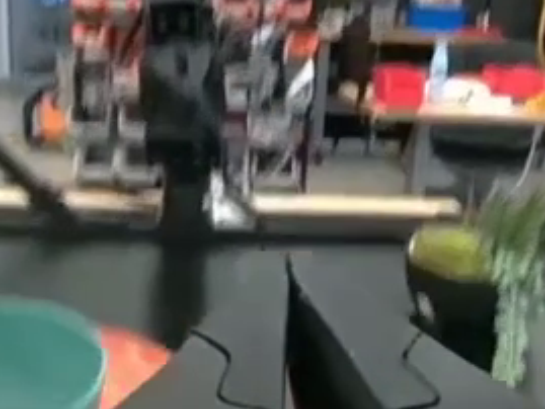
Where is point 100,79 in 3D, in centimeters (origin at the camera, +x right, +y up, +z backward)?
(-60.7, 43.8, -224.1)

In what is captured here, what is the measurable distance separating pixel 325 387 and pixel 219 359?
17mm

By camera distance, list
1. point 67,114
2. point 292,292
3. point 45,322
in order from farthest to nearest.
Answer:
point 67,114
point 45,322
point 292,292

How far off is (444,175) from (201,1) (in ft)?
8.506

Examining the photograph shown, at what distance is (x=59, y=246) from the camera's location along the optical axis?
69.2 centimetres

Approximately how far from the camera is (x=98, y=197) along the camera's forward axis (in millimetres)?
825

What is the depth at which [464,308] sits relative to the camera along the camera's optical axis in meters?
0.549

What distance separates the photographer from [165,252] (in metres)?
0.692

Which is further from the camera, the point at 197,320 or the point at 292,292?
the point at 197,320

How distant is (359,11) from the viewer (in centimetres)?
250.1

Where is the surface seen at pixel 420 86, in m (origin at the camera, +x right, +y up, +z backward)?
(0.510, 0.416, -2.315)

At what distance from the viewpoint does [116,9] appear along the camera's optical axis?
2.145 m

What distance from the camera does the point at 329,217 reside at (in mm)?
793

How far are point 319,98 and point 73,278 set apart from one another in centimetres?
211.8

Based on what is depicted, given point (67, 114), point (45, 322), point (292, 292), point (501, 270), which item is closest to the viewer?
point (292, 292)

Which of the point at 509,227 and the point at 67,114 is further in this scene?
the point at 67,114

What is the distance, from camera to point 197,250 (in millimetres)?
704

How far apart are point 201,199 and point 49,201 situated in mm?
170

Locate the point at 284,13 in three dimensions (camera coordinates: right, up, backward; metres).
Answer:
(0.037, 0.642, -2.172)

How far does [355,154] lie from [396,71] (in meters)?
1.907

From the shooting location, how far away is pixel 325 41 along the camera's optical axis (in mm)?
2582

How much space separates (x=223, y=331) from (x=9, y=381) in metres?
0.333

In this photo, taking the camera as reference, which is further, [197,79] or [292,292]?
[197,79]
